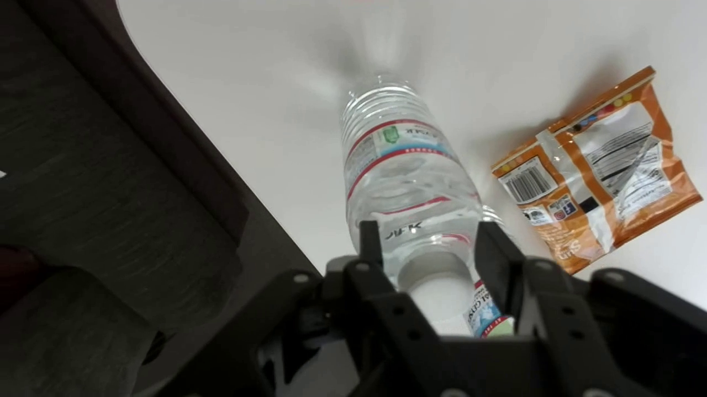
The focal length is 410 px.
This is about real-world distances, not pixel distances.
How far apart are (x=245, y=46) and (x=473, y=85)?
0.170 meters

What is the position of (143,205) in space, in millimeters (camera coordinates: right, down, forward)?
(-370, 8, 706)

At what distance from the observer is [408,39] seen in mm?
289

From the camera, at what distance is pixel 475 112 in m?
0.320

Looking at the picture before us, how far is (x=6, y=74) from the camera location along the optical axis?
1.890 ft

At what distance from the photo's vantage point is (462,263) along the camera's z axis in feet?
0.550

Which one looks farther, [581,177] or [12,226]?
[12,226]

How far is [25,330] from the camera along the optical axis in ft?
2.123

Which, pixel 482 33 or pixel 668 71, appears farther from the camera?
pixel 668 71

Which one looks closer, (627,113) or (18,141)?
(627,113)

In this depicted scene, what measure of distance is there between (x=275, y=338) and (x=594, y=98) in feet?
1.076

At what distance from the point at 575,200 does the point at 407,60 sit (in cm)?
17.6

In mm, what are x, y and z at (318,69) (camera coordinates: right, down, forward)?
(-28, -97, 295)

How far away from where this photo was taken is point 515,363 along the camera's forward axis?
3.47 inches

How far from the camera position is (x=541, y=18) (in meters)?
0.289

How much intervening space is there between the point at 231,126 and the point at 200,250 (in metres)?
0.531

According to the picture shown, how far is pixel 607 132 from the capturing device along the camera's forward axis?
31.5 centimetres

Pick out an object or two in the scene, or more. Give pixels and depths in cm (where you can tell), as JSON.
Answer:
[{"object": "clear water bottle", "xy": [406, 171]}, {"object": "orange snack bag", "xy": [601, 171], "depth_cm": 32.5}, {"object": "white cap", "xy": [436, 286], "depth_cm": 16.0}]
